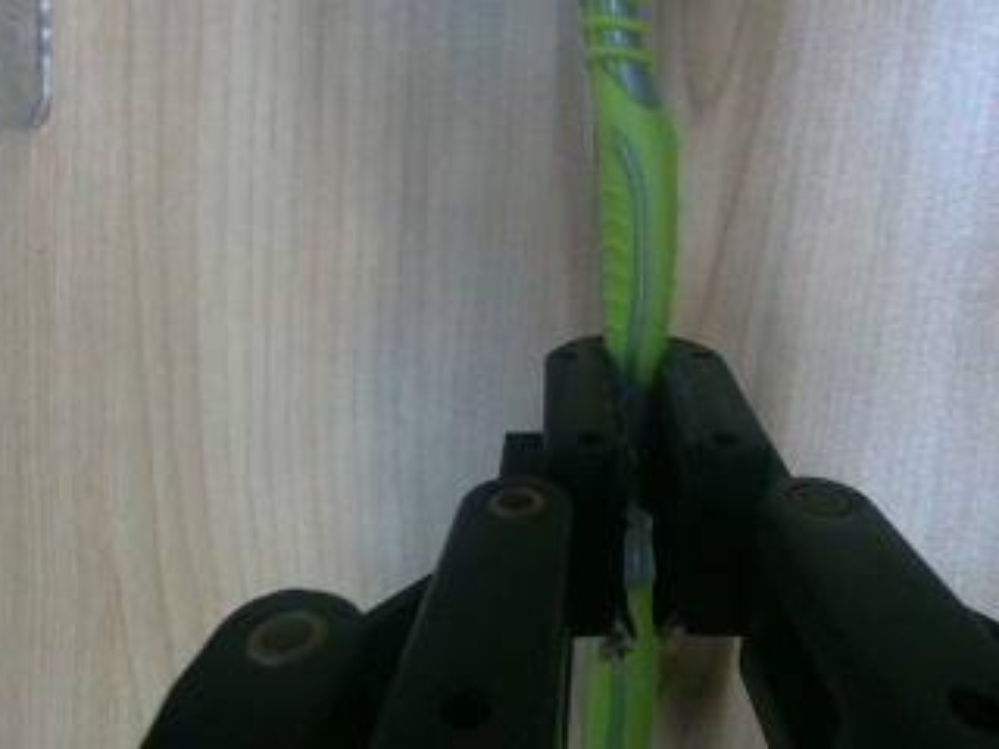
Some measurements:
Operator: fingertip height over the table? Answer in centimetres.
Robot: 1.7 cm
